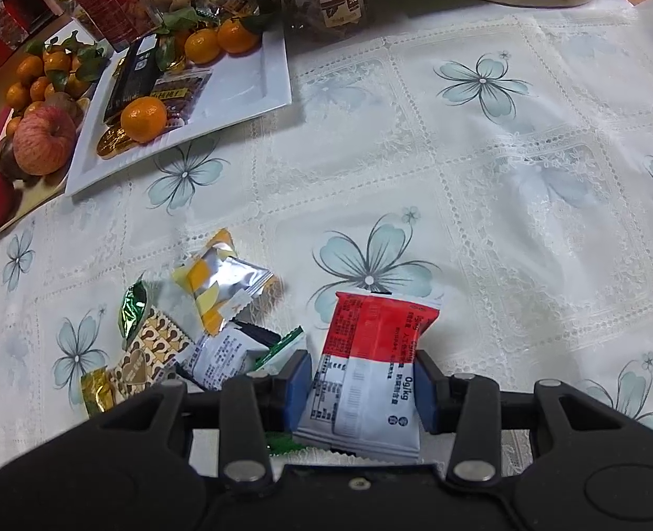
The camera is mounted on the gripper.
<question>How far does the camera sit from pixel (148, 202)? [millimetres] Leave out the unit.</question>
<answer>307</answer>
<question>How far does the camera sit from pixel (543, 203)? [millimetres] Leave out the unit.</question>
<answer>220</answer>
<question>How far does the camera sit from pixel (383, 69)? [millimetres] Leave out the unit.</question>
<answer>294</answer>
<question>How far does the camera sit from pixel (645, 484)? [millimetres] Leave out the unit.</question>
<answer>39</answer>
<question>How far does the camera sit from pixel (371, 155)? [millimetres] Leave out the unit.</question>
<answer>267</answer>
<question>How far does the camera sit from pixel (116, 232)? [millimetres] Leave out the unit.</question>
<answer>305</answer>
